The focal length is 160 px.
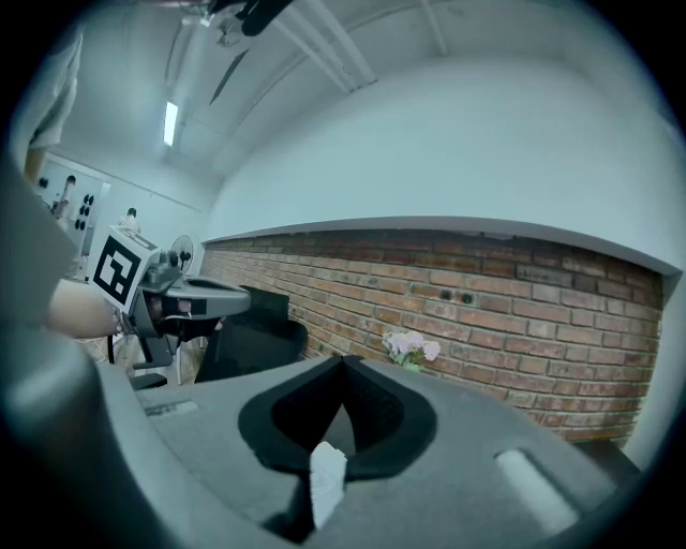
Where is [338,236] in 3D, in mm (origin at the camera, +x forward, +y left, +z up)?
(841, 39, 202)

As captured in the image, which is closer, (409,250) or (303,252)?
(409,250)

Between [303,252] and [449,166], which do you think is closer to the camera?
[449,166]

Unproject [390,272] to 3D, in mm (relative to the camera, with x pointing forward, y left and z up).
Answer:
(646, -184, 7)

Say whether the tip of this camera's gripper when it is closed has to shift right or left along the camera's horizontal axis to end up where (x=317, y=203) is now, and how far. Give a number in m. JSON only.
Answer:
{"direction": "left", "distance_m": 0.134}

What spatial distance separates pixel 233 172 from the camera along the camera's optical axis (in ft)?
8.761

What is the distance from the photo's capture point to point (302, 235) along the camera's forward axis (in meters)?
1.014

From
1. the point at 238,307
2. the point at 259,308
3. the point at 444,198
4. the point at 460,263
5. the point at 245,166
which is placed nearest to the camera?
the point at 238,307

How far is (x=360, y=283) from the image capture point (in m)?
0.708

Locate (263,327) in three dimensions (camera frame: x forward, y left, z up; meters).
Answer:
(0.754, 0.420, -0.270)

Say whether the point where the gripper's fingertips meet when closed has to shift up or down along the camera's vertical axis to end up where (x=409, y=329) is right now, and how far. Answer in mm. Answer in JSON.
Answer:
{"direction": "down", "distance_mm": 149}

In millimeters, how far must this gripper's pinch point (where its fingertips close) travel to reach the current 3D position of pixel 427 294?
538

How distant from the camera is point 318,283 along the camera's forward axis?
2.770 ft

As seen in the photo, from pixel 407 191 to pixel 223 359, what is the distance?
1.082m

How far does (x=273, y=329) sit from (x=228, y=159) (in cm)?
370.7

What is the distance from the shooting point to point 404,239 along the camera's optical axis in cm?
64.1

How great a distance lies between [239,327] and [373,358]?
0.668 meters

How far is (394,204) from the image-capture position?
53.9cm

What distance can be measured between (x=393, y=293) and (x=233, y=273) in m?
1.729

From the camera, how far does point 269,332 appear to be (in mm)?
748

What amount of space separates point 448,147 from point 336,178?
0.525 meters

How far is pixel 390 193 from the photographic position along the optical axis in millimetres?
557

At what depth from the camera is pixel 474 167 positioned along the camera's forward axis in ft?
1.310

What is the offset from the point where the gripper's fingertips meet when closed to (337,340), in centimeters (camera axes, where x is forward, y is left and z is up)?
(60.0, 3.1, -24.7)

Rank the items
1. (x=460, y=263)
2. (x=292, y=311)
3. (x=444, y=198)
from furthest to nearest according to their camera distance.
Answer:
1. (x=292, y=311)
2. (x=460, y=263)
3. (x=444, y=198)

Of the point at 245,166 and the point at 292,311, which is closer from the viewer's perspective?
the point at 292,311

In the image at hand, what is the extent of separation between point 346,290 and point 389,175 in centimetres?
52.5
